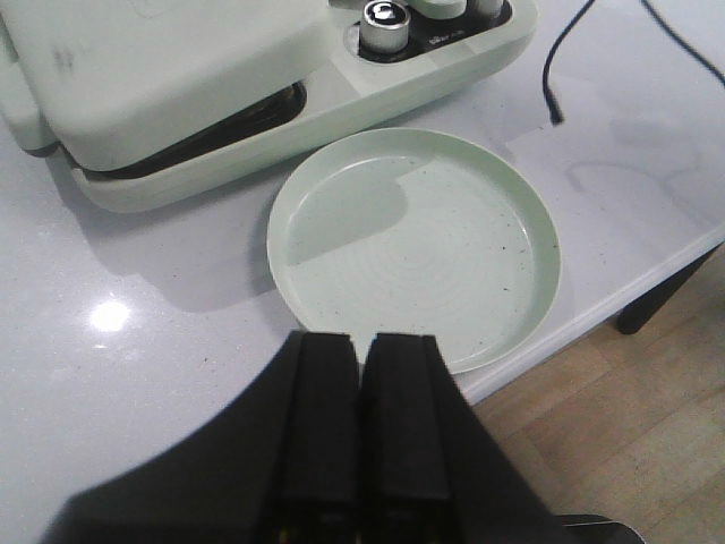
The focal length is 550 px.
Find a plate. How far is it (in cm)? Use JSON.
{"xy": [409, 231], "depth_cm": 37.0}
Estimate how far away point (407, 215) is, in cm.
37.7
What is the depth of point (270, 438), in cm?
7.8
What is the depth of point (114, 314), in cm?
33.1
